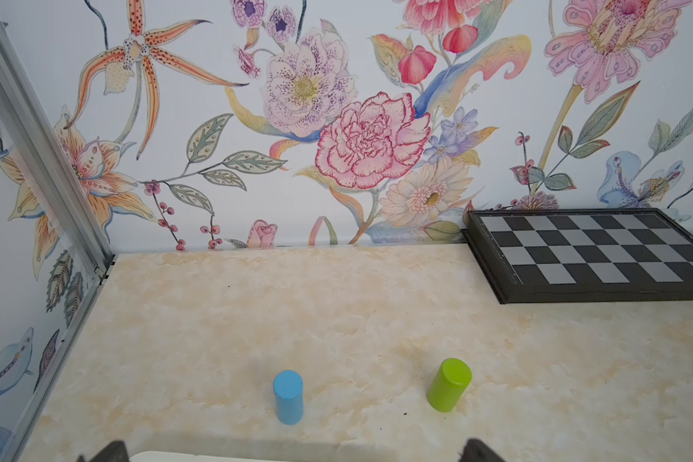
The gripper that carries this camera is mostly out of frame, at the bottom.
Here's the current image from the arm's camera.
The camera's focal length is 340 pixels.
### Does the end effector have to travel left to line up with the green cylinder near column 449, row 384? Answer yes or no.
No.

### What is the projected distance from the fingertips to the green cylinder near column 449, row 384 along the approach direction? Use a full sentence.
Along the tool axis, the green cylinder near column 449, row 384 sits beyond the tool tip by 18.9 centimeters.

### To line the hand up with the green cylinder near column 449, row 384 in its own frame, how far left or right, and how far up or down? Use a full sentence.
To line the gripper up with the green cylinder near column 449, row 384 in its own frame, it should move 15.2 centimeters to the right and 15.9 centimeters down.

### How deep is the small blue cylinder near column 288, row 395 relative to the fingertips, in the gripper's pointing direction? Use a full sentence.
Along the tool axis, the small blue cylinder near column 288, row 395 sits beyond the tool tip by 17.7 centimeters.

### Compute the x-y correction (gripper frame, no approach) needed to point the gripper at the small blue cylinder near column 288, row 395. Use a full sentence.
To line the gripper up with the small blue cylinder near column 288, row 395 in its own frame, it should move 0.9 centimeters to the left and 16.0 centimeters down.

